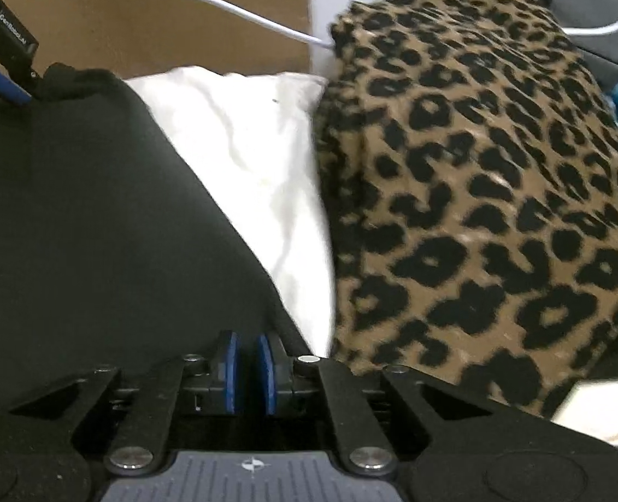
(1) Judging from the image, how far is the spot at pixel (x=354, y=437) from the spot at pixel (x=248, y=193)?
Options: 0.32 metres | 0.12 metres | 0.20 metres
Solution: 0.20 metres
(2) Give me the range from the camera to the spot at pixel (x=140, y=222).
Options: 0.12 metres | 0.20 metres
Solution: 0.20 metres
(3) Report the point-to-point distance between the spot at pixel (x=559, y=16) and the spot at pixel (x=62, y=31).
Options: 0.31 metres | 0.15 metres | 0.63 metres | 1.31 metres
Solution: 0.63 metres
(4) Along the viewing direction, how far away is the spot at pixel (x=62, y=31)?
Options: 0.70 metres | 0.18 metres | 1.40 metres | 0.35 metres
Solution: 0.35 metres
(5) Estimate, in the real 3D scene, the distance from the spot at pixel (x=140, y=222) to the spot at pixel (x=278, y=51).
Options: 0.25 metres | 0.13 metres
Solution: 0.25 metres
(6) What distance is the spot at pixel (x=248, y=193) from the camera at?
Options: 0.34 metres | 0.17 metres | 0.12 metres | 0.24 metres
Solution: 0.24 metres
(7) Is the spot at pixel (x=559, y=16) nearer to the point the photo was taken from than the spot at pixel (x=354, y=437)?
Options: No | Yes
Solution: No
